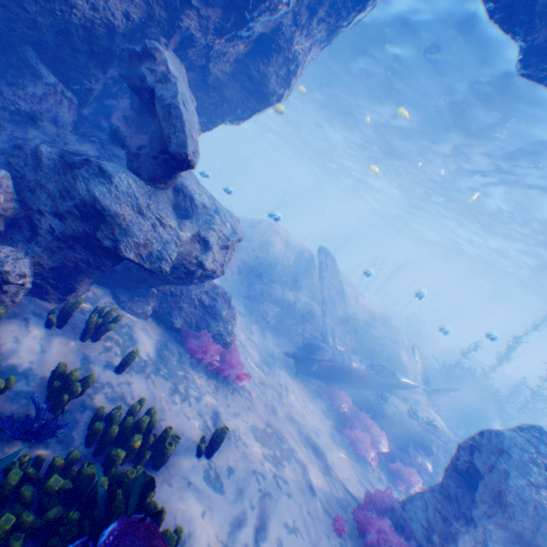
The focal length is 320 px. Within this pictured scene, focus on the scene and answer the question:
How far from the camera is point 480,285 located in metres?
50.7

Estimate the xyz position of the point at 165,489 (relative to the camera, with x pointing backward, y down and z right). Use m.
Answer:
(-4.60, 3.13, -1.57)

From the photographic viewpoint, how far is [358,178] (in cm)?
3813

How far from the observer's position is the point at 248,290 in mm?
16148

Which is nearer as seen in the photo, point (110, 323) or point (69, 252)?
point (69, 252)

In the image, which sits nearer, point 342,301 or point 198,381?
point 198,381

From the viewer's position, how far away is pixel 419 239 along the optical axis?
157ft

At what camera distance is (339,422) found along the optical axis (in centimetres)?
1191

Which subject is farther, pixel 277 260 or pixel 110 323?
pixel 277 260

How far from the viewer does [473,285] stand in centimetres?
5444

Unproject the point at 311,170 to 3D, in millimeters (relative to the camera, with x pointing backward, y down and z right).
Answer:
(-52420, -17004, 6190)

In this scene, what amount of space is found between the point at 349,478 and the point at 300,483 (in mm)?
2888

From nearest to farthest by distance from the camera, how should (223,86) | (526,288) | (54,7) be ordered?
(54,7) < (223,86) < (526,288)

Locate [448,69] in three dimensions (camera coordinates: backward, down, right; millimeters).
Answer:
(-13201, -8379, 7110)

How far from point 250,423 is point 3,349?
16.0 feet

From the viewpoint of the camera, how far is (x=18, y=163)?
17.1 feet

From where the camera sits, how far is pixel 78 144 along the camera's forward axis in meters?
6.04

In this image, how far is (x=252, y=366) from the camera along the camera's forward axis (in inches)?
415

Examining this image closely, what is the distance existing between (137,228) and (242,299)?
33.5ft

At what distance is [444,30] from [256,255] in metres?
12.2

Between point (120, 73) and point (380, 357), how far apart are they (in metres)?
15.6

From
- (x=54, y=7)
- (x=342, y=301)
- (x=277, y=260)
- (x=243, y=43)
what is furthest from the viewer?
(x=277, y=260)

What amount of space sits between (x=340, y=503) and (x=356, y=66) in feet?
62.8
